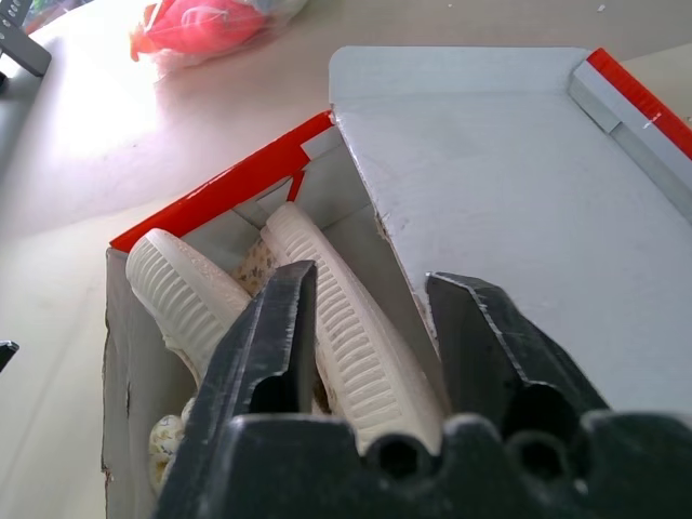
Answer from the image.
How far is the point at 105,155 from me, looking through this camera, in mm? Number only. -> 412
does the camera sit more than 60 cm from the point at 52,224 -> no
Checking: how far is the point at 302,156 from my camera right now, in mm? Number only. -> 208
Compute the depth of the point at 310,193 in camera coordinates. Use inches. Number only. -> 9.1
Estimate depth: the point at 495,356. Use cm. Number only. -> 6.9
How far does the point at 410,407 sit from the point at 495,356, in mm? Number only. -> 76
